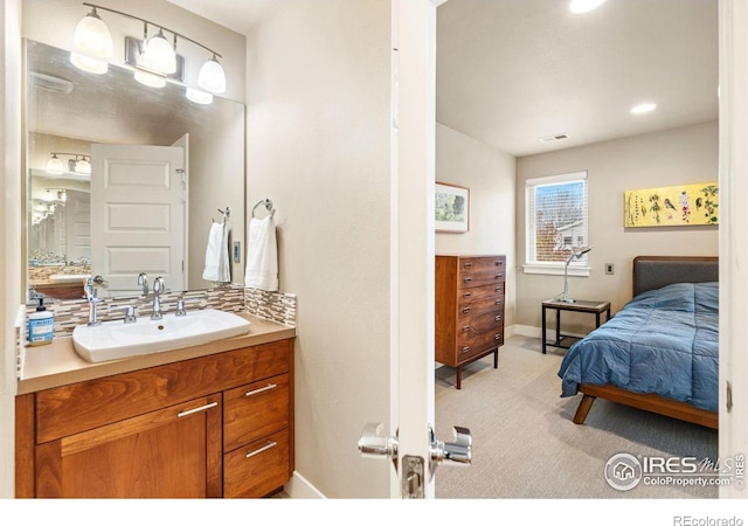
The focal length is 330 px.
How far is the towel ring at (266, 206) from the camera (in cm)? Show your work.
Endpoints: (251, 210), (275, 210)
Actual span: about 12.8 cm
Span in pixels = 275 - 251 = 24 px
Depth = focal length * actual span / span in pixels = 330 * 12.8 / 24 = 176.0 cm
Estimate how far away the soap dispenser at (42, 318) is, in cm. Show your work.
Endpoints: (41, 297), (40, 344)
Actual span: about 18.9 cm
Span in pixels = sqrt((41 - 40)^2 + (344 - 297)^2) = 47 px
Depth = focal length * actual span / span in pixels = 330 * 18.9 / 47 = 132.7 cm
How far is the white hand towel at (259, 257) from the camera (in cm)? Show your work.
Endpoints: (265, 215), (265, 290)
Actual span: about 38.5 cm
Span in pixels = 290 - 215 = 75 px
Depth = focal length * actual span / span in pixels = 330 * 38.5 / 75 = 169.4 cm
